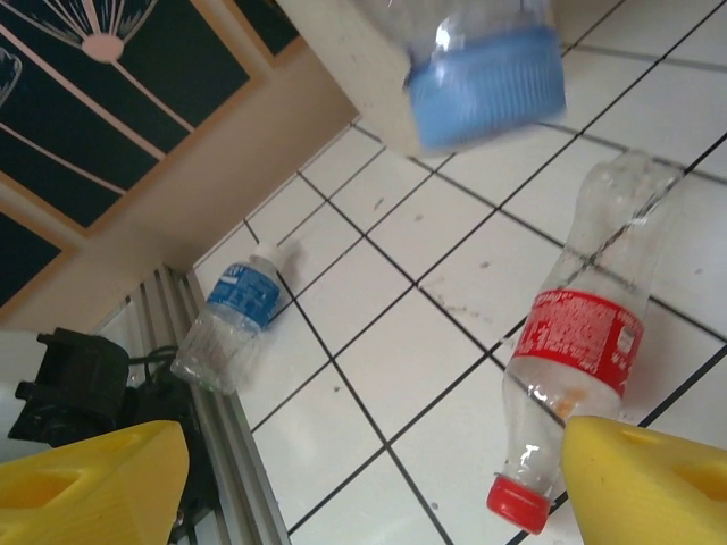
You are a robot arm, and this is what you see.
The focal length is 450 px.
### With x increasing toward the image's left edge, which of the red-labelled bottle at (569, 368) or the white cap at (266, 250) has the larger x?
The white cap.

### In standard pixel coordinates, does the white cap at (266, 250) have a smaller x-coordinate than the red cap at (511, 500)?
Yes.

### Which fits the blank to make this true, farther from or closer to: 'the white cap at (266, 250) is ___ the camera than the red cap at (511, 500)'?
Farther from.

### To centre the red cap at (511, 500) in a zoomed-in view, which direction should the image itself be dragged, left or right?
Left.

